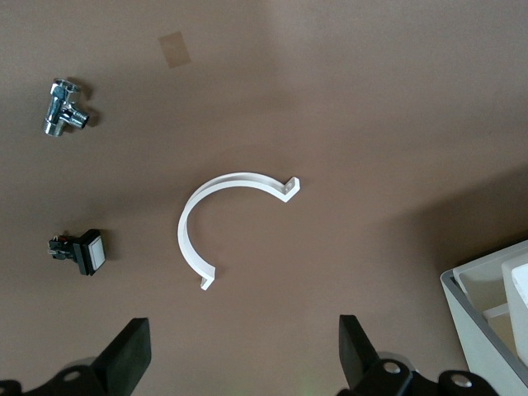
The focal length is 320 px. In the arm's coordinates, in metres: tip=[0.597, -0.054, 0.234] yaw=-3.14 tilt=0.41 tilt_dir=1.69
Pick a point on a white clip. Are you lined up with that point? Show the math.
White clip: pixel (244, 179)
Where the gripper would land: (246, 157)
Gap right in the picture ≈ -0.003 m
Gap up in the picture ≈ -0.027 m
Picture right, in the arm's axes = (cos(yaw), sin(yaw)) = (cos(-3.14), sin(-3.14)) = (-1.000, -0.002)
Picture up, in the arm's axes = (-sin(yaw), cos(yaw)) = (0.002, -1.000)
Move = gap right × picture right + gap up × picture up = -0.003 × (-1.000, -0.002) + (-0.027) × (0.002, -1.000) = (0.003, 0.027) m
Target = tip + move = (0.597, -0.054) + (0.003, 0.027) = (0.600, -0.027) m
Distance to move = √(0.003² + 0.027²) = 0.027 m
Lined up (within 0.02 m)? 0.027 ≥ 0.02, so no
